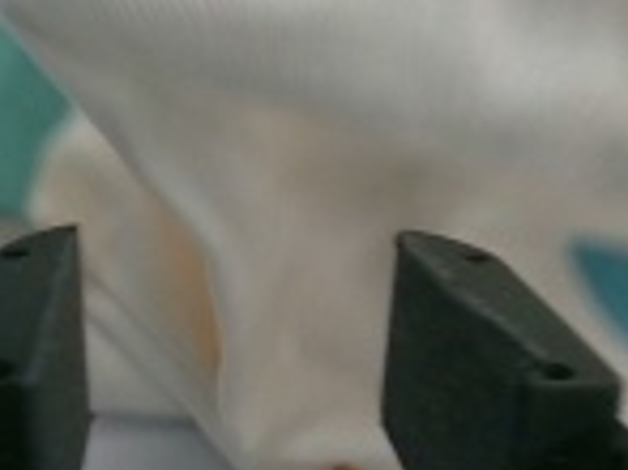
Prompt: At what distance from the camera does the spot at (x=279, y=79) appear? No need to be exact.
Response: around 11 centimeters

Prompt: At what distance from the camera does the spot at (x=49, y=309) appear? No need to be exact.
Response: around 9 centimeters

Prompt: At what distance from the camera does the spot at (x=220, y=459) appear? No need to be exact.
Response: around 18 centimeters

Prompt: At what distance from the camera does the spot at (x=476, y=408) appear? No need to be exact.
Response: around 9 centimeters

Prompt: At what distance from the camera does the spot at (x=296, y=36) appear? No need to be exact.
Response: around 10 centimeters

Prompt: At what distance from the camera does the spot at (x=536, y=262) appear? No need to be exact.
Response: around 15 centimeters

